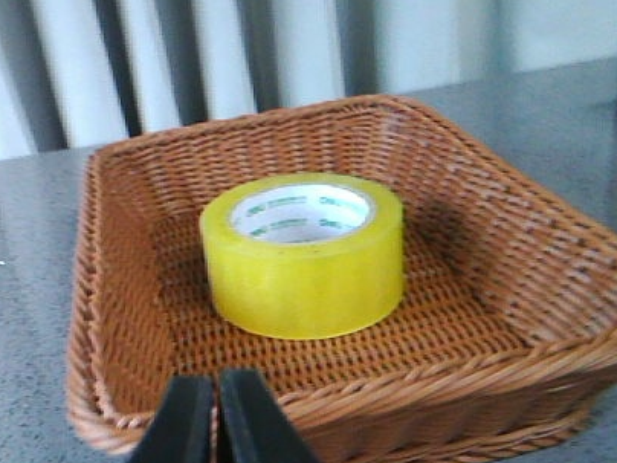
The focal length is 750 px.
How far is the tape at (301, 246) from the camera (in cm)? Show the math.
Actual span ≈ 10.3 cm
Edge pixels: (206, 258), (403, 253)
Span in the image = √((403 - 206)² + (258 - 253)²) = 197 px
Depth = focal length × actual span / span in the image = 750 × 10.3 / 197 = 39.2 cm
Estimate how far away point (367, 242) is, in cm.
36.8
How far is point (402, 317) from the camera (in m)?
0.392
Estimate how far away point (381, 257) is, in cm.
37.5
